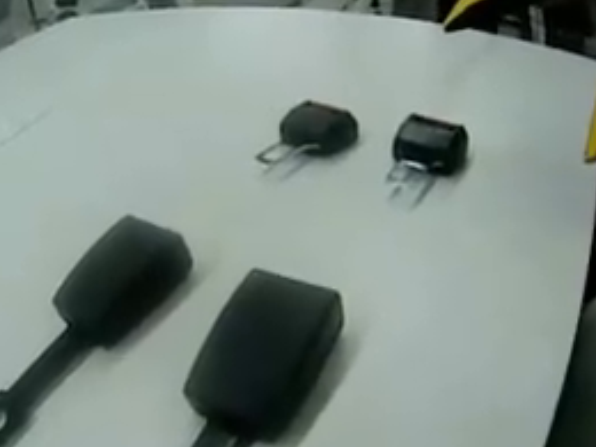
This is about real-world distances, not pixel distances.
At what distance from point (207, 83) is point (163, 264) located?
11.69 inches

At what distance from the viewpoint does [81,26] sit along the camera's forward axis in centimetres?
81.7

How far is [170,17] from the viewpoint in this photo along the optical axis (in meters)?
0.771

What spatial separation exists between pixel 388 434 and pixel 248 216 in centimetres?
17.2

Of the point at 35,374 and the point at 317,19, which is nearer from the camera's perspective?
the point at 35,374

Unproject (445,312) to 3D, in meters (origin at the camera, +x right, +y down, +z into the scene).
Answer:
(0.080, 0.047, 0.249)

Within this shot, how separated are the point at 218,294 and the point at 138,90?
1.097 ft

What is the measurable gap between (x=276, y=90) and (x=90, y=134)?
0.188 meters

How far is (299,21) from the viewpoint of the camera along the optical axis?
678mm

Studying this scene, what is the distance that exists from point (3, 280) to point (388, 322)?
0.247 meters

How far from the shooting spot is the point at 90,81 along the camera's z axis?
559 mm

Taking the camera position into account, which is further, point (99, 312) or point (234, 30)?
point (234, 30)

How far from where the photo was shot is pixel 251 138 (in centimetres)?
40.1

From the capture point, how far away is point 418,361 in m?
0.226

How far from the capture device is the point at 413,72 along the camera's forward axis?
1.637 ft

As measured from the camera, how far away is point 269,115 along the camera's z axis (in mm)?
432

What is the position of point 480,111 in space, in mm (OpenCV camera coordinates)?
(171, -106, 425)

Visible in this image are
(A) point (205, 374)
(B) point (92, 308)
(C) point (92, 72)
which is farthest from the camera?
(C) point (92, 72)

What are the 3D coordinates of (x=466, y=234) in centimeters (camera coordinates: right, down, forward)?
(10.7, 0.6, 29.6)

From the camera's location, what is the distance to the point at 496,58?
538mm

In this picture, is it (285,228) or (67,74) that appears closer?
(285,228)

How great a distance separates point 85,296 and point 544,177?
329 millimetres

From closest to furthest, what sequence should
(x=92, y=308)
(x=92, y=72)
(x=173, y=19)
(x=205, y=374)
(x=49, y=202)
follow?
(x=205, y=374) < (x=92, y=308) < (x=49, y=202) < (x=92, y=72) < (x=173, y=19)
